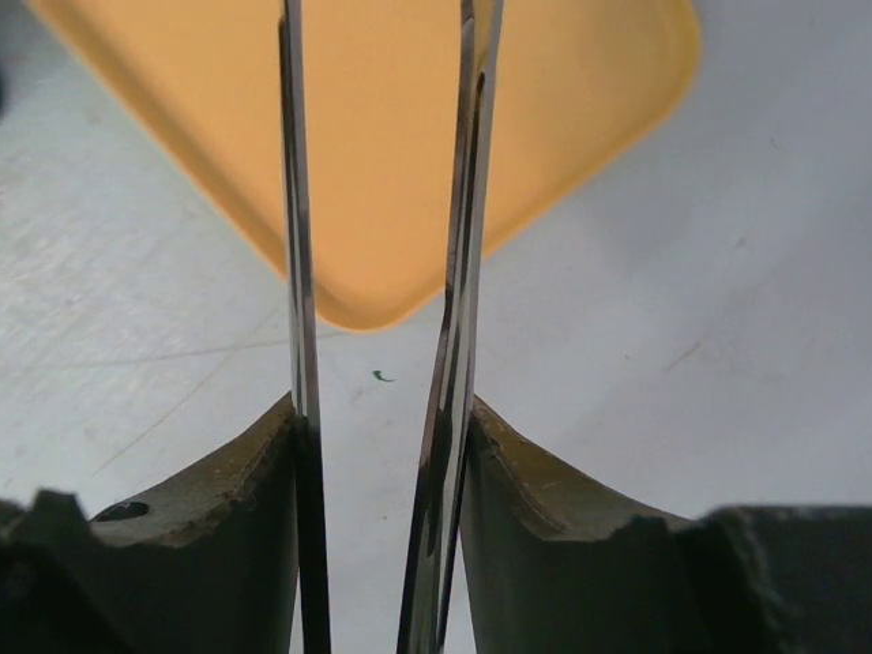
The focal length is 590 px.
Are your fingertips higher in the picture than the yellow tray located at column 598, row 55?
no
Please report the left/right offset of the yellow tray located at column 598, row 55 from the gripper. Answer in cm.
right by 10.3 centimeters
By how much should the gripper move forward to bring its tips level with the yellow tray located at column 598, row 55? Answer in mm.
190 millimeters
